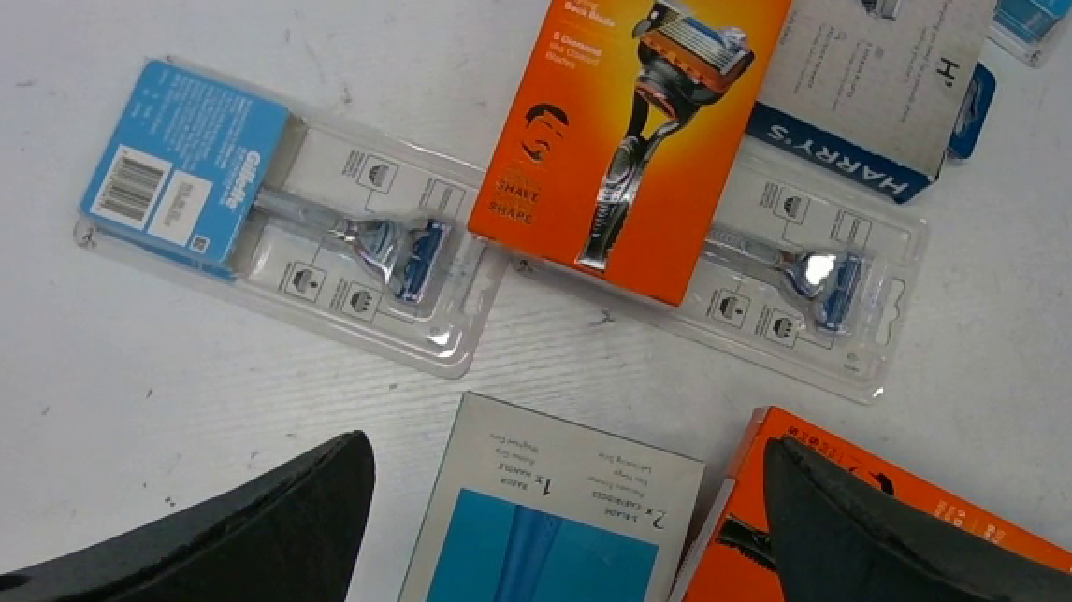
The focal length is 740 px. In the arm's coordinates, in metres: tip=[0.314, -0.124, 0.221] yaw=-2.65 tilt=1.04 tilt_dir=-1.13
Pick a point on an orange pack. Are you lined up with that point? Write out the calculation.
Orange pack: pixel (670, 0)
Where the gripper would land if lowered straight down: (550, 461)
Gap right in the picture ≈ 0.047 m
Gap up in the picture ≈ 0.200 m
Picture right, in the arm's axes = (cos(yaw), sin(yaw)) = (cos(-2.65), sin(-2.65)) = (-0.882, -0.472)
Picture up, in the arm's axes = (-sin(yaw), cos(yaw)) = (0.472, -0.882)
Move = gap right × picture right + gap up × picture up = 0.047 × (-0.882, -0.472) + 0.200 × (0.472, -0.882) = (0.053, -0.199) m
New position = tip + move = (0.314, -0.124) + (0.053, -0.199) = (0.367, -0.323) m
Length of the move = √(0.053² + (-0.199)²) = 0.206 m
Lined up (within 0.02 m)? 0.206 ≥ 0.02, so no
